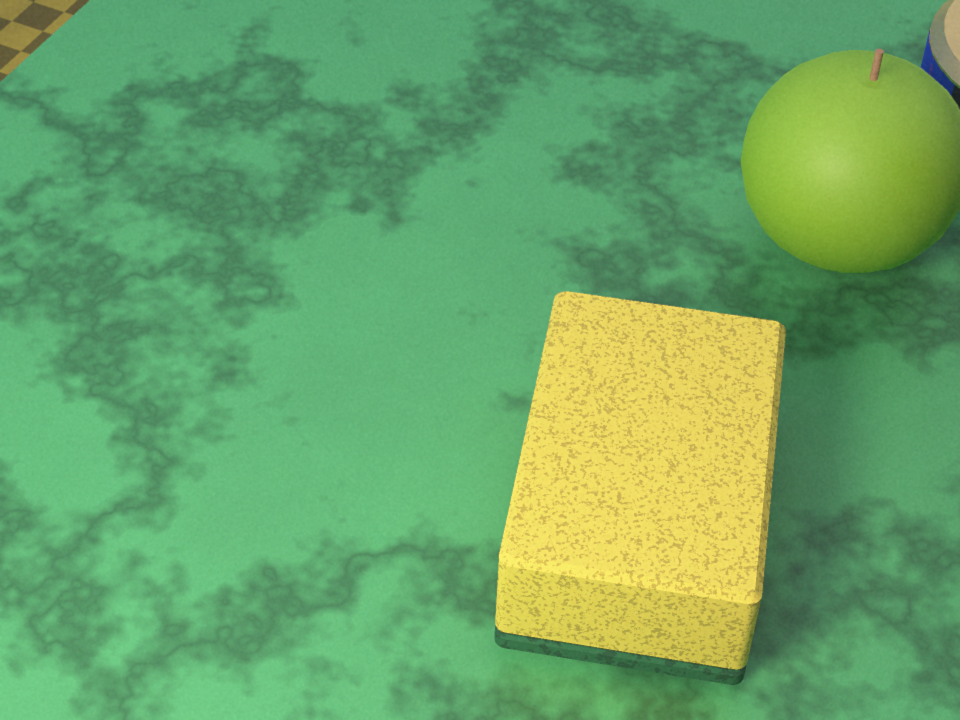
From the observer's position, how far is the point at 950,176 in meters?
0.577

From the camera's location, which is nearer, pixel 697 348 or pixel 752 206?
pixel 697 348

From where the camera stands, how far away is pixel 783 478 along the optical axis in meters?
0.552

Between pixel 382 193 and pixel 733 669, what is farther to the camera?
pixel 382 193

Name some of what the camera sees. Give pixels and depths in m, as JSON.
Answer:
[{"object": "sponge", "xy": [643, 489], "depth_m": 0.498}]

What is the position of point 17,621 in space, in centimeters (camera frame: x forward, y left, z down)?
(50.9, 12.3, 7.0)

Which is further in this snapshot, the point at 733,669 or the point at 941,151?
the point at 941,151

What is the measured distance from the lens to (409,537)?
0.533 meters

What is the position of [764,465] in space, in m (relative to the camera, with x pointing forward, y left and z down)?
(0.505, -0.075, 0.028)

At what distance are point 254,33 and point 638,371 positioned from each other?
0.795 ft

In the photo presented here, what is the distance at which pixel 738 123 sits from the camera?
2.187ft

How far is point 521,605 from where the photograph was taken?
492mm

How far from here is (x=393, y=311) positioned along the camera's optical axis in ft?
1.955

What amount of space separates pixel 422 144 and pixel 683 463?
7.66 inches

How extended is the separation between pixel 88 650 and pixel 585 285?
19.9cm

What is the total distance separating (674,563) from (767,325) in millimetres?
92

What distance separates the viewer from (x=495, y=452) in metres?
0.556

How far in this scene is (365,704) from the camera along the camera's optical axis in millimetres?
494
